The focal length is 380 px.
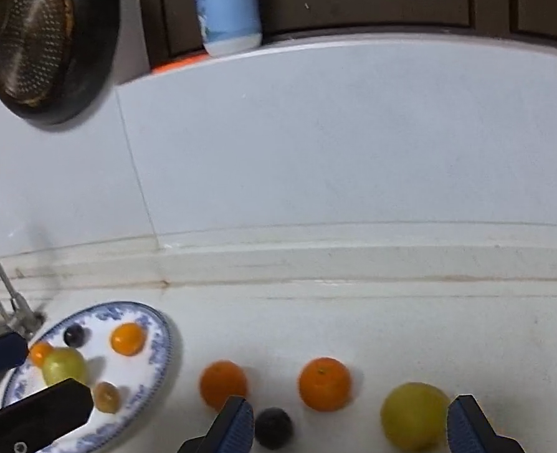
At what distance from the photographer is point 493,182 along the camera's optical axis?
0.339 metres

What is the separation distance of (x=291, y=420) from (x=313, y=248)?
0.197 meters

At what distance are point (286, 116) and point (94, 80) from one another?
0.217 m

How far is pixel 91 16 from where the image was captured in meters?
0.315

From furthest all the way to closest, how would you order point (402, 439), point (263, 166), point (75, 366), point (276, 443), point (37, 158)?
point (37, 158), point (263, 166), point (75, 366), point (276, 443), point (402, 439)

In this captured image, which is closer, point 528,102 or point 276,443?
point 276,443

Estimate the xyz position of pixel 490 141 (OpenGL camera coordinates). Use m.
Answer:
(0.195, 0.090, -0.322)

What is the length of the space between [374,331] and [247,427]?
0.254 metres

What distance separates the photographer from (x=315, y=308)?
383 millimetres

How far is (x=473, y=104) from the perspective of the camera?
311 millimetres

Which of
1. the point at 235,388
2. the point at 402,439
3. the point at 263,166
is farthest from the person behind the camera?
the point at 263,166

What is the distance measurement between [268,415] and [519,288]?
0.294m

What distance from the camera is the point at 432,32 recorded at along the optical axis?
34.3cm

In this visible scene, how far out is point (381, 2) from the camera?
0.348 meters

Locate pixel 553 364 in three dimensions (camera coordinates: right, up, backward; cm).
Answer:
(23.4, -11.2, -25.2)

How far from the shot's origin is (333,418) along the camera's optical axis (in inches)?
10.26

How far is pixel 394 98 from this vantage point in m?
0.329

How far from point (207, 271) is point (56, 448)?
0.264 metres

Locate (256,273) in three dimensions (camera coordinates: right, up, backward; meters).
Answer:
(-0.025, -0.053, -0.437)

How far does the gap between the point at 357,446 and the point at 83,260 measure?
1.446ft

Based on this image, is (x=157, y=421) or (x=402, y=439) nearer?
(x=402, y=439)

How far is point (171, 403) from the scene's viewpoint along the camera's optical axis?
0.301m

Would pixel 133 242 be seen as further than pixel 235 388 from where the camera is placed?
Yes
